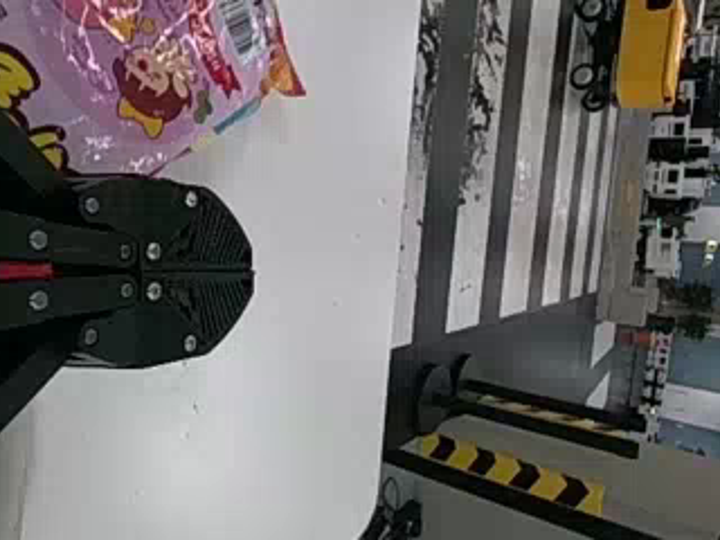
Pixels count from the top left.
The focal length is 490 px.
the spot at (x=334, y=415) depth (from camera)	0.4 m
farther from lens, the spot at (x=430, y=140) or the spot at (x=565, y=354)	the spot at (x=565, y=354)
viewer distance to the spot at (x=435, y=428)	2.3 m
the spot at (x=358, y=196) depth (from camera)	0.4 m
